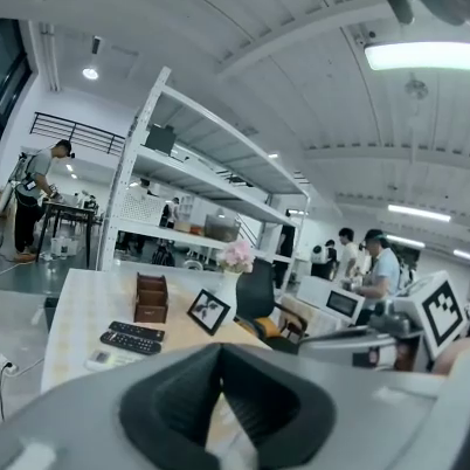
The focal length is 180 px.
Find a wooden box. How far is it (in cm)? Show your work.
Position in the image: (152, 299)
Endpoints: (136, 298), (168, 300)
Apparent size = √((168 - 136)² + (300 - 298)²) = 32 px
Physical size ≈ 10.2 cm
Distance from the camera = focal length × physical size / apparent size = 180 × 10.2 / 32 = 57.4 cm
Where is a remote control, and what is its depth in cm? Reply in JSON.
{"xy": [118, 326], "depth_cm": 43.0}
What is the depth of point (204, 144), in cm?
144.4
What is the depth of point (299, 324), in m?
1.273
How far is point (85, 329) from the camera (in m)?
0.392
